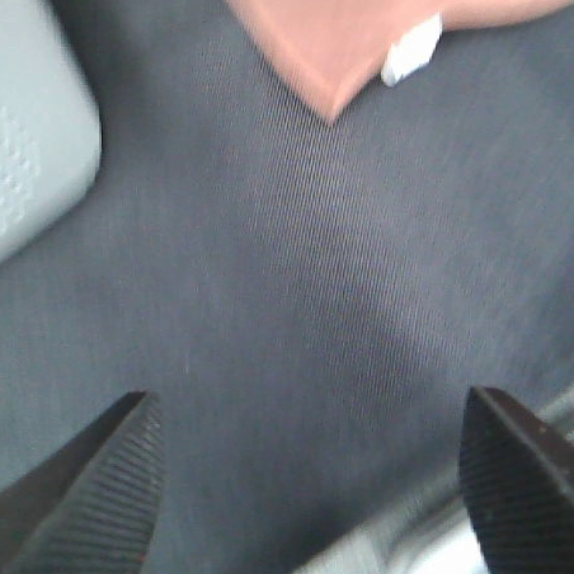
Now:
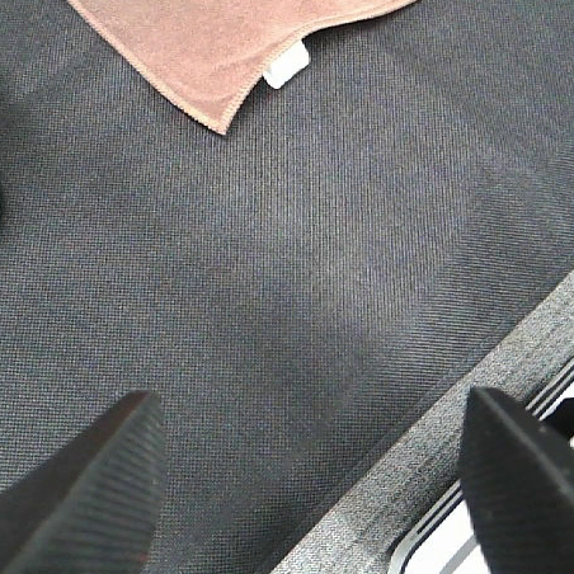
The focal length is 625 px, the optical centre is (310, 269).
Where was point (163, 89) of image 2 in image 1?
[276, 65]
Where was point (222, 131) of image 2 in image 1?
[330, 120]
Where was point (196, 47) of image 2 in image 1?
[315, 28]
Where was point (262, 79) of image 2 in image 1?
[377, 71]
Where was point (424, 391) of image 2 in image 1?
hidden
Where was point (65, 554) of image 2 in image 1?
on the gripper
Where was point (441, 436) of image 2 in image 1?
hidden
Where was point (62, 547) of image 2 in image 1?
on the gripper
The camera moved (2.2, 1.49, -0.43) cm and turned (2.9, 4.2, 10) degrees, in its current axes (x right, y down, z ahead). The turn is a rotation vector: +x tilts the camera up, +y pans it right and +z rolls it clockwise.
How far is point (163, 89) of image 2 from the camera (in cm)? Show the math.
In image 1: (276, 65)
Lens distortion: small
Without the rotation = (276, 65) rotated by (-2.9, -4.2, -10) degrees = (199, 111)
Shift in x = 199 − 163 = 36 px
Pixels from centre = 199 − 310 = -111 px
Depth = (focal length × move right − pixels from centre × move ahead) ÷ shift = (625 × 2.2 − (-111) × (-0.43)) ÷ 36 = (1375 − 47.73) ÷ 36 = 1327.27 ÷ 36 = 36.9 cm
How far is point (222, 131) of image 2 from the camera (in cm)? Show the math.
In image 1: (330, 120)
Lens distortion: small
Without the rotation = (330, 120) rotated by (-2.9, -4.2, -10) degrees = (261, 155)
Shift in x = 261 − 222 = 39 px
Pixels from centre = 261 − 310 = -49 px
Depth = (focal length × move right − pixels from centre × move ahead) ÷ shift = (625 × 2.2 − (-49) × (-0.43)) ÷ 39 = (1375 − 21.07) ÷ 39 = 1353.93 ÷ 39 = 34.7 cm
